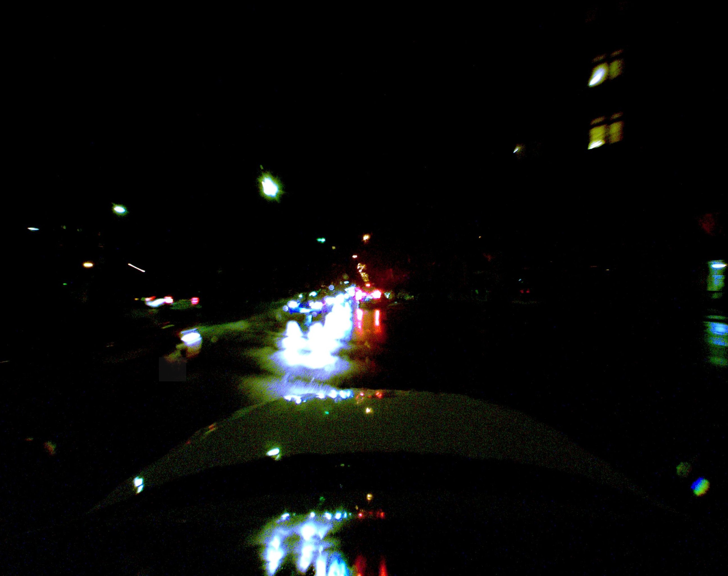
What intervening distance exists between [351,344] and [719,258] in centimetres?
2395

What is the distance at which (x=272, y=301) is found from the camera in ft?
109

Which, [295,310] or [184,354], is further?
[295,310]

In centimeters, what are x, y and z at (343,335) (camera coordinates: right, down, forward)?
(-81, 150, 852)

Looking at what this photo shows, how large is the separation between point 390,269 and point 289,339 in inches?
779

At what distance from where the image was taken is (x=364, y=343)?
7204mm

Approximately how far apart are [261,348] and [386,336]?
11.3 ft

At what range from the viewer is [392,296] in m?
31.2

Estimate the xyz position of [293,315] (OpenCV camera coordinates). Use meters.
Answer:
(-3.75, 1.41, 13.59)

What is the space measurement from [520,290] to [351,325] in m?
12.4

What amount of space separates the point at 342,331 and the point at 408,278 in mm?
50275

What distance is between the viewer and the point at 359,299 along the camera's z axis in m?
23.7

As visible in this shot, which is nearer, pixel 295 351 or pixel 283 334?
pixel 295 351

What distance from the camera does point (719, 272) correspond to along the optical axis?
54.7 feet

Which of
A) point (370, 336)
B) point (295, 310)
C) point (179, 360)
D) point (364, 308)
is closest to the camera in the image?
point (179, 360)

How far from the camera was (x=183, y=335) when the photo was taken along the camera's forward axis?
193 inches

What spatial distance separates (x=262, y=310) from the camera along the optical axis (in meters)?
45.0

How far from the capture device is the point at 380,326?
10.5 meters

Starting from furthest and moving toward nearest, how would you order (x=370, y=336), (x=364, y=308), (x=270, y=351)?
1. (x=364, y=308)
2. (x=370, y=336)
3. (x=270, y=351)

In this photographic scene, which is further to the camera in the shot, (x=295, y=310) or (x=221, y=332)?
(x=295, y=310)

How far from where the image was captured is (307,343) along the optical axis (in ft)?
23.7

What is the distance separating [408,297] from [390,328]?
757 inches

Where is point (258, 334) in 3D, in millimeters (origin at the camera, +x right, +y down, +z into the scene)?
(-3568, 1515, 8757)
